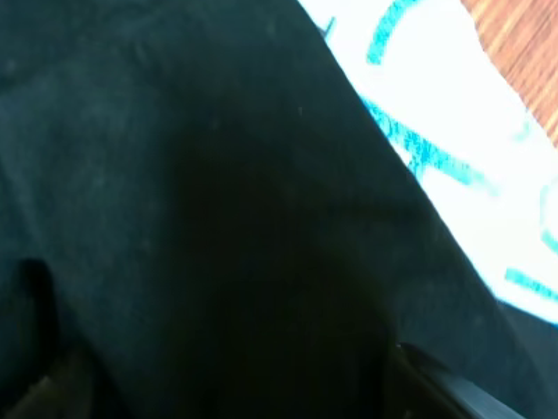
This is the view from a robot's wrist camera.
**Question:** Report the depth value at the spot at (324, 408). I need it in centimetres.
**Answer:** Roughly 10.0 centimetres.

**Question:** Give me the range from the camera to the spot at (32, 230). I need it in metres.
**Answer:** Roughly 0.086 metres.

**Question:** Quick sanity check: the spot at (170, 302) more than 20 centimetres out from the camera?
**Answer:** No.

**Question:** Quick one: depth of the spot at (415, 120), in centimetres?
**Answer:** Roughly 13.4 centimetres.

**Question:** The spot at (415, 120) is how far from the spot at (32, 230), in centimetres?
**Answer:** Roughly 10.5 centimetres.

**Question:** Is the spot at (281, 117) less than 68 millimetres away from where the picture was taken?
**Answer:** No.

